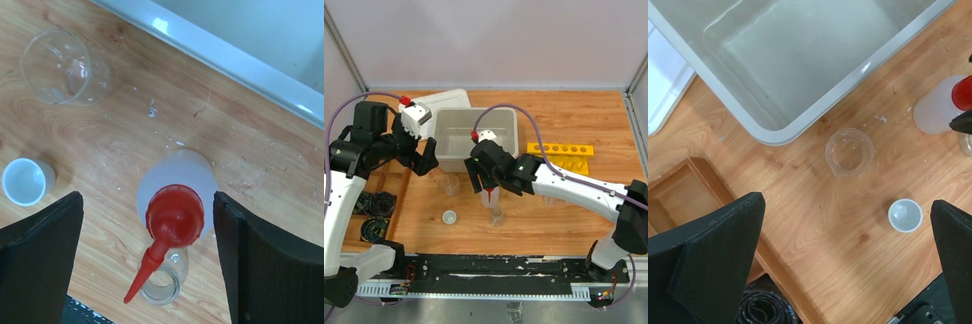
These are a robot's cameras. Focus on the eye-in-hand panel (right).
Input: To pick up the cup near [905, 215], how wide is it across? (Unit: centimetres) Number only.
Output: 4.6
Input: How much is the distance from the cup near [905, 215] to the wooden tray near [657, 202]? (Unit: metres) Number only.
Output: 0.341
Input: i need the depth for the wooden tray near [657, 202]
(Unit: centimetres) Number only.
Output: 39.6
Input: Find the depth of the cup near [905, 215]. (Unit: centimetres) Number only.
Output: 40.1
